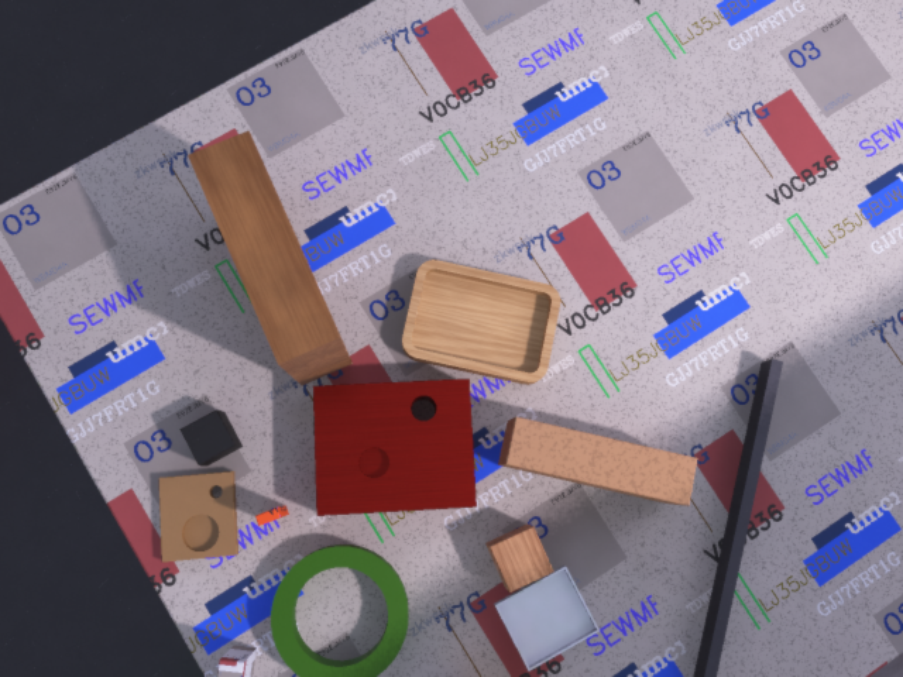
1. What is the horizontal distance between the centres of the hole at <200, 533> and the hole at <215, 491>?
3.5 cm
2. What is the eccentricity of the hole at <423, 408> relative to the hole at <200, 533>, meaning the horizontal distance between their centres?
20.6 cm
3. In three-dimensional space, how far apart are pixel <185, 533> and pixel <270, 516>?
9.2 cm
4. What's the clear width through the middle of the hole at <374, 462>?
2.4 cm
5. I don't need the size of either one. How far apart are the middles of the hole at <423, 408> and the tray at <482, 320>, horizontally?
9.1 cm
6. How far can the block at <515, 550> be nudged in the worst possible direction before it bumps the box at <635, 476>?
4.2 cm
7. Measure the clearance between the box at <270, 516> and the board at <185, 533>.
2.4 cm
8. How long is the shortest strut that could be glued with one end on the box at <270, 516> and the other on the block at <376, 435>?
2.6 cm
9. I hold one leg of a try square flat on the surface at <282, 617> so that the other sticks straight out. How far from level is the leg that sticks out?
90°
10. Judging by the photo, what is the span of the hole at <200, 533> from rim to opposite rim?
3.0 cm
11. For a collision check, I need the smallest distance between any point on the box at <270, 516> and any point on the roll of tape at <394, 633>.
3.6 cm
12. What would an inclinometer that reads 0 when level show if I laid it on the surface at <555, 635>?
0°
